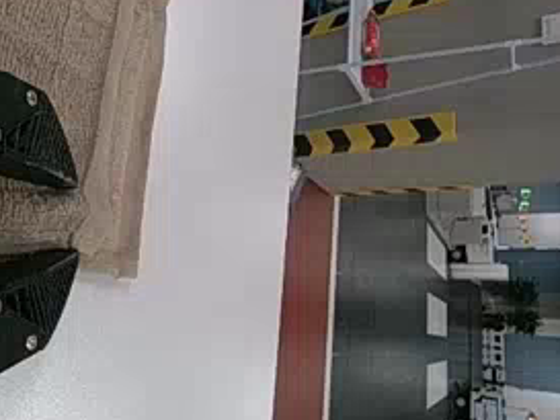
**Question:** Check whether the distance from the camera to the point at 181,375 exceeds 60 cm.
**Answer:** no

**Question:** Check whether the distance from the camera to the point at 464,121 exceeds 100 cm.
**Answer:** yes

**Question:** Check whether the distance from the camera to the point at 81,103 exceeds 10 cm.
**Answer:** yes

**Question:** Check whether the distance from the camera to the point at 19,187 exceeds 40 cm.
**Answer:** no

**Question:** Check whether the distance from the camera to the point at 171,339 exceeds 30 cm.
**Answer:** no

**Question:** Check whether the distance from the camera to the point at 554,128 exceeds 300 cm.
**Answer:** no

